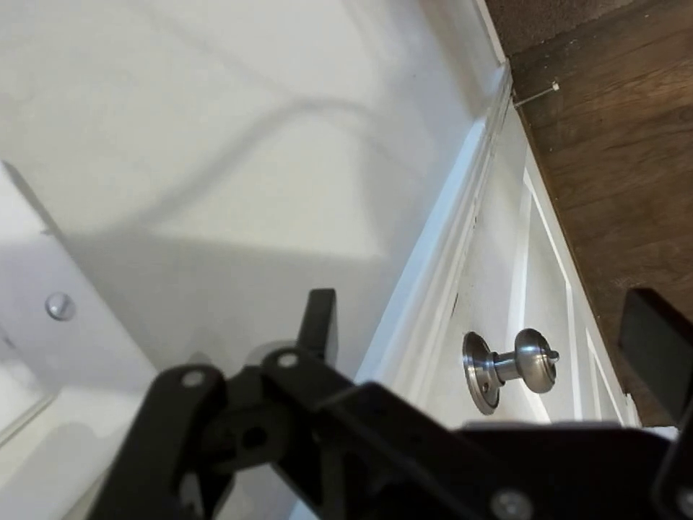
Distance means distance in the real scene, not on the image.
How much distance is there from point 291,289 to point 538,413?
1.459 feet

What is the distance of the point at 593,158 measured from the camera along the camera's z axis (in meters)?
1.26

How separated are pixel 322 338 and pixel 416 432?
0.151ft

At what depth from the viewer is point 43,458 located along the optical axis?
0.408ft

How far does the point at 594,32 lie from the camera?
113.6 cm

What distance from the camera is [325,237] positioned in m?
0.28

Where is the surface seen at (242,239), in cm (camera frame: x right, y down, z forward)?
(-4.2, -0.8, 21.9)

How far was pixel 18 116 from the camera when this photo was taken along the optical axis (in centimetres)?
15.3

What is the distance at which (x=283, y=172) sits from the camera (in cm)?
26.0

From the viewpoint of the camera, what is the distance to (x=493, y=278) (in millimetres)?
579

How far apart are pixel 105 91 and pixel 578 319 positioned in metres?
1.10

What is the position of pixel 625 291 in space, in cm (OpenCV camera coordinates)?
(76.4, 8.6, 140.0)

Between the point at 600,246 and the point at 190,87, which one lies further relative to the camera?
the point at 600,246

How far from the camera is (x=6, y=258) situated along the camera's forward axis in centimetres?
13.3

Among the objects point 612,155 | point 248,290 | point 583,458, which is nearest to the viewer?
point 583,458

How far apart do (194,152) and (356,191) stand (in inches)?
5.19

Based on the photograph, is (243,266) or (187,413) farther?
(243,266)

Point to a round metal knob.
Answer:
(533, 360)
